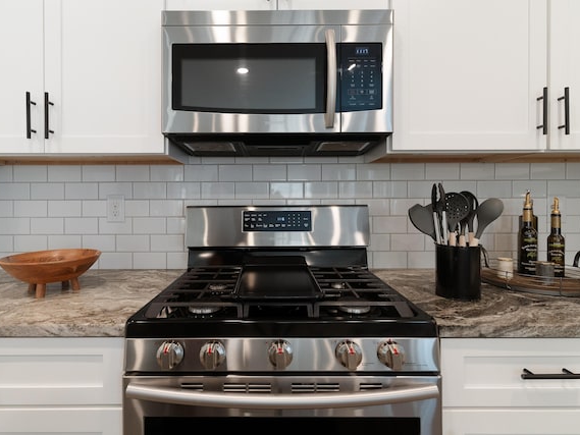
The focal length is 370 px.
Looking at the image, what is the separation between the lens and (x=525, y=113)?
1.31m

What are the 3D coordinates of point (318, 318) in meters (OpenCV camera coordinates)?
(0.07, 0.26, 0.95)

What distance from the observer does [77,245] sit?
1637 millimetres

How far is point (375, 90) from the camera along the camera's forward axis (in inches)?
50.2

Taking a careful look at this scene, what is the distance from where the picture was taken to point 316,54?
1268mm

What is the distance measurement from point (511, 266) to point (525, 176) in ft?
1.79

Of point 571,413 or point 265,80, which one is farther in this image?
point 265,80

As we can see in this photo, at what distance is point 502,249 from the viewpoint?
167 cm

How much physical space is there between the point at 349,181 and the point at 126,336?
1105mm

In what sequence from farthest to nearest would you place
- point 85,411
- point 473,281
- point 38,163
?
point 38,163, point 473,281, point 85,411

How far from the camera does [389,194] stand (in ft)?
5.48

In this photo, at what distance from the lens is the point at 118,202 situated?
1.64m

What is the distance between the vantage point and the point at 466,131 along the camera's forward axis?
1317 millimetres

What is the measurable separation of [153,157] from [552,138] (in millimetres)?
1464

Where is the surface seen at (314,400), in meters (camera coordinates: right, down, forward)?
(0.06, 0.44, 0.87)

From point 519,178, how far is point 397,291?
0.90 meters

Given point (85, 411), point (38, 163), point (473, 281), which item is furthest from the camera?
point (38, 163)

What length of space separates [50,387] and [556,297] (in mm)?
1540

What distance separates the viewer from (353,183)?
1663mm

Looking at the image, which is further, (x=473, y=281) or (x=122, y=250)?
(x=122, y=250)

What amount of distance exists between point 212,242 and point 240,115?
58 cm

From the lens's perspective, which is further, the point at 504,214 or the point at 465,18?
the point at 504,214

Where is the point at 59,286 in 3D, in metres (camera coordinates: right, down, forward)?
(-0.85, 0.26, 1.34)
